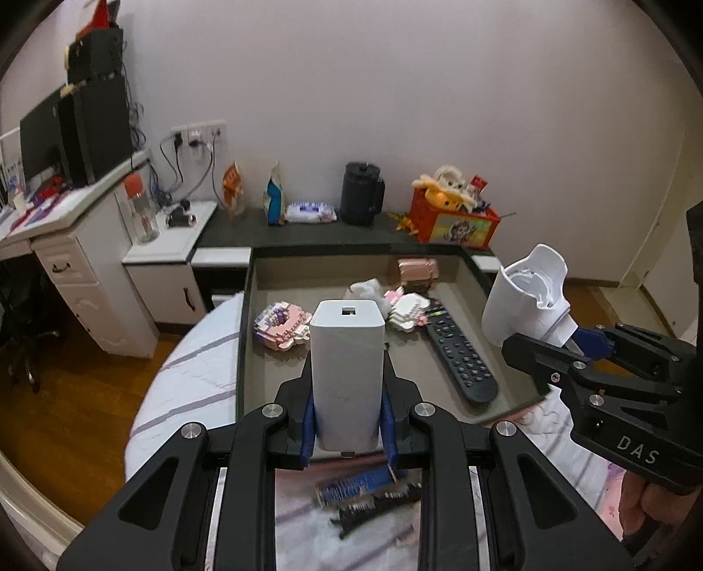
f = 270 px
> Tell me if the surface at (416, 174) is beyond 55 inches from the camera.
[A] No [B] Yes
A
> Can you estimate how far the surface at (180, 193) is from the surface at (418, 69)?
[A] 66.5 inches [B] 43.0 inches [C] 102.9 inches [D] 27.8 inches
B
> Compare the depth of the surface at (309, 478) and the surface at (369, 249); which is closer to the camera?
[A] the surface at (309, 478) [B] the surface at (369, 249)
A
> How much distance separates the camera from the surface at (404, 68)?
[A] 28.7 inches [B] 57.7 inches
A
